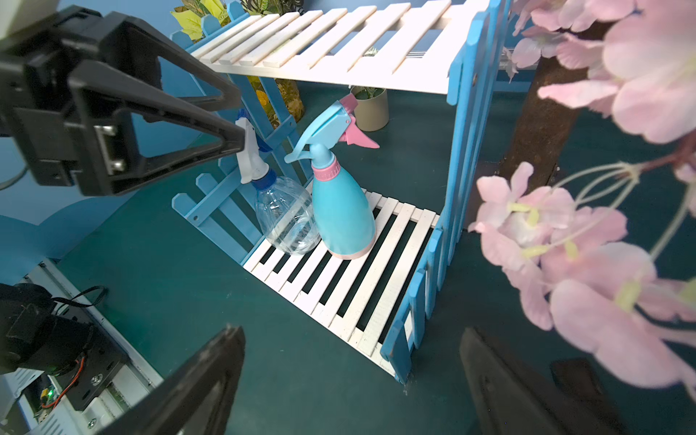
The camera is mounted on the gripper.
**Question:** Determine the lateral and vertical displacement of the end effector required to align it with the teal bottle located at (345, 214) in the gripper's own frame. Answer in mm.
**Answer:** It's 4 mm left and 54 mm down.

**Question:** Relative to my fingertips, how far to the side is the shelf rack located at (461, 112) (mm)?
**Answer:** Probably 63 mm right.

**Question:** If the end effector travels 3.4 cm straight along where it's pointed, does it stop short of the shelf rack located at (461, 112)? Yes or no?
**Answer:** Yes

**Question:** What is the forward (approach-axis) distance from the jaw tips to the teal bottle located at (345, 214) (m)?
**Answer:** Approx. 0.214 m.

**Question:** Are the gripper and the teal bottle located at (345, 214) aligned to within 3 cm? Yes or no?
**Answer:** No

